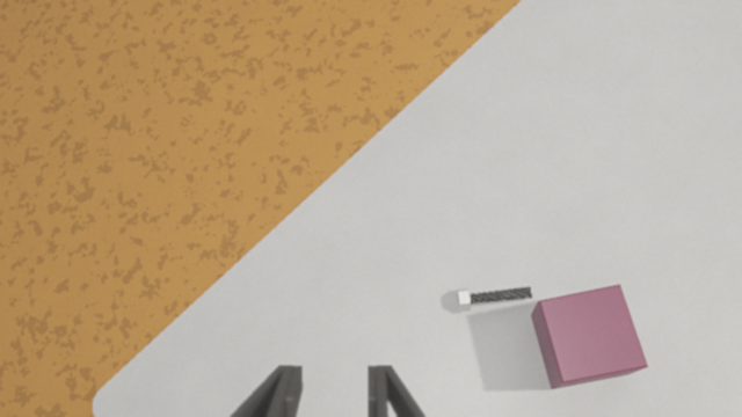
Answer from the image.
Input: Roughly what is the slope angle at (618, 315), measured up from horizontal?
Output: 0 degrees.
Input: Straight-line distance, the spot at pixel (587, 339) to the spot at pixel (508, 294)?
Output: 0.074 m.
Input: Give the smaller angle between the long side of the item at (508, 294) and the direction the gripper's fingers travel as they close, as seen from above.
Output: 5 degrees.
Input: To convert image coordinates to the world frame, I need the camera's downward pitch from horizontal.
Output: 68 degrees.
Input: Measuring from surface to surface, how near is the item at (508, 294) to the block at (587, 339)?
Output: 0.011 m.
